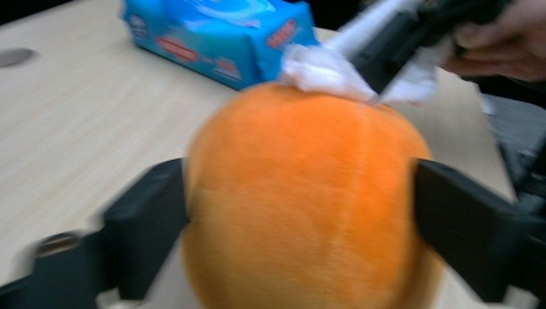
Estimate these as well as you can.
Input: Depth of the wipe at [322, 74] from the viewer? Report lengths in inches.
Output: 4.4 inches
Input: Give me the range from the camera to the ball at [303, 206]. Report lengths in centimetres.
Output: 8.1 centimetres
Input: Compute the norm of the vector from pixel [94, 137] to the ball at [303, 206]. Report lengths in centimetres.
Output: 22.4 centimetres
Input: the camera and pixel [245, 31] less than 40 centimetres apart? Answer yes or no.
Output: yes
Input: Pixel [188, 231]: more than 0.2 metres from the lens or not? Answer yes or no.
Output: no
